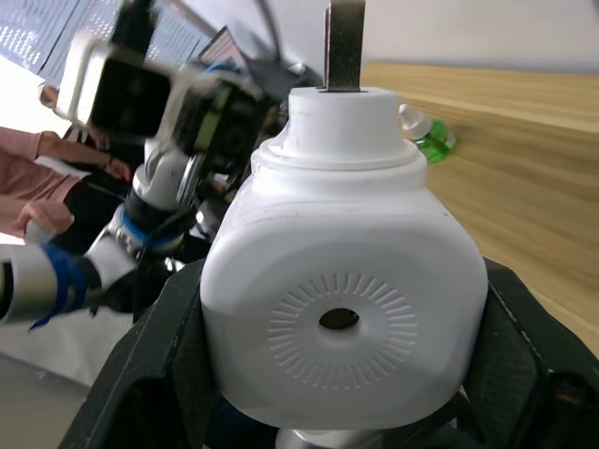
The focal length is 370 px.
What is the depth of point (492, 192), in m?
0.345
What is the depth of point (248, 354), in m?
0.076
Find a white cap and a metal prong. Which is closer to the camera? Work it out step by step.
White cap: at (416, 123), depth ≈ 37.9 cm
Metal prong: at (343, 16), depth ≈ 6.9 cm
Compare the depths: 6.9 < 37.9
Closer: metal prong
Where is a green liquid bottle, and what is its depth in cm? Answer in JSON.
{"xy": [433, 137], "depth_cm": 39.8}
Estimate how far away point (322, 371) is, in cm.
7.9
